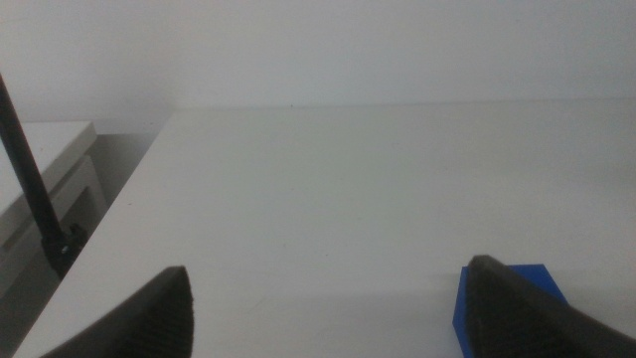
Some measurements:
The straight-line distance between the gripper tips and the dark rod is 395 millimetres.
